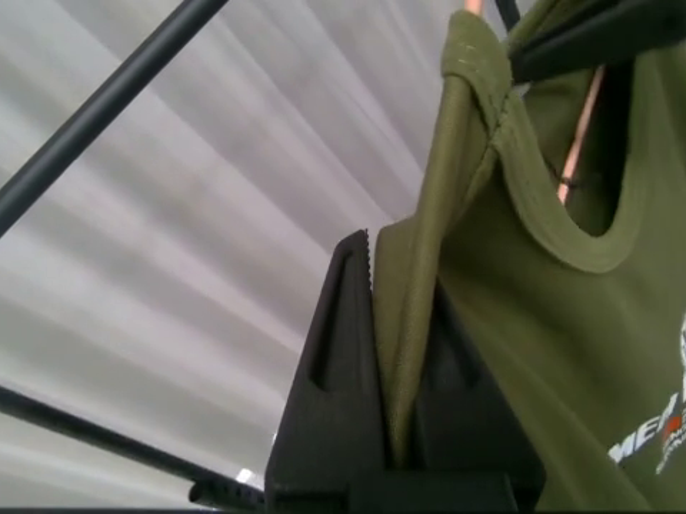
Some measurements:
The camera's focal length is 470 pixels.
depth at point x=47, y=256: 0.962 m
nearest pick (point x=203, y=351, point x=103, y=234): point x=103, y=234
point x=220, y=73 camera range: 1.008 m
